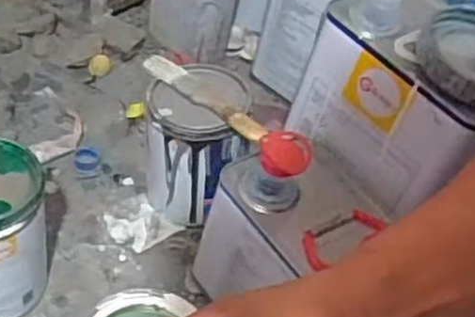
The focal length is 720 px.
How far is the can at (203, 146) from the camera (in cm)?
72.7
